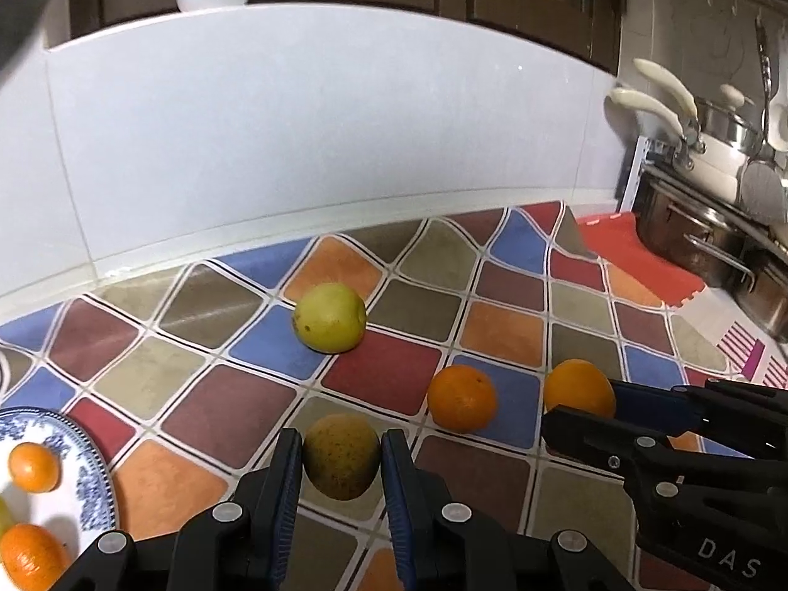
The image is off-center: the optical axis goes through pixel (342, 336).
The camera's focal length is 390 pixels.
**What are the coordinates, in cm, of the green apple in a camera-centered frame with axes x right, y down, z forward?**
-0.6, -1.6, 24.8

